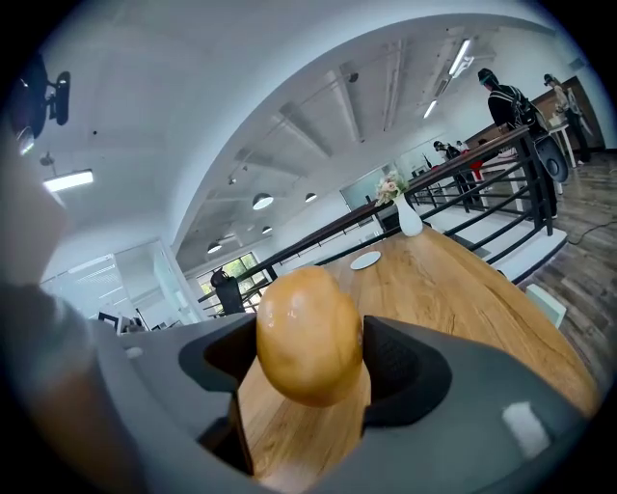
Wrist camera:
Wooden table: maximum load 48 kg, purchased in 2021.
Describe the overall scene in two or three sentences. A gripper holds a rounded golden-brown item above a wooden table in a bright, white-walled indoor space. A small white plate and a white vase of flowers are near the far end of the table, beside a dark railing. Several people and some tables are visible beyond the railing, under a ceiling with lights.
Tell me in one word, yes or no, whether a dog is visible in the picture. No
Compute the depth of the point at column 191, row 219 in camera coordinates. Approx. 2.01 m.
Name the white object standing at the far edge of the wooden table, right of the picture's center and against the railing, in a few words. A vase with flowers
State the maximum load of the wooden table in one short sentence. The wooden table's maximum load is 48 kg.
